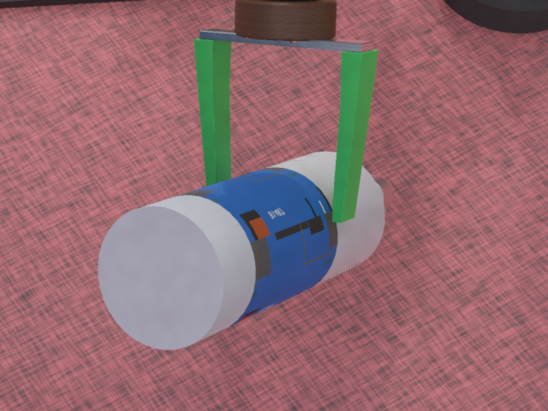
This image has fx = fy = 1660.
**Question:** I'd like the distance from the camera to the point at 397,221.
1. 4.3 ft 2. 6.0 ft
**Answer:** 1

**Question:** What's the depth of the bottle at 234,249 in this frame?
1. 4.8 ft 2. 3.2 ft
**Answer:** 2

**Question:** How do the point at 217,171 and the point at 472,139 compare, which is closer to the camera?
1. the point at 472,139 2. the point at 217,171
**Answer:** 2

**Question:** From the camera's point of view, which is nearer: the point at 31,50 or the point at 370,222?
1. the point at 31,50 2. the point at 370,222
**Answer:** 2

**Question:** How far off is the point at 378,9 from whoever took this picture?
1. 4.7 ft 2. 9.9 ft
**Answer:** 1

